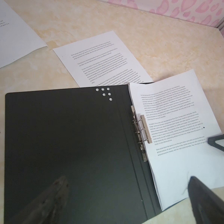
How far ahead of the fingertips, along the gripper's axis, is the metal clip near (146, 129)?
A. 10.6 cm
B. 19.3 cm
B
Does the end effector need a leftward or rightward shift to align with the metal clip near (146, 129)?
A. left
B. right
B
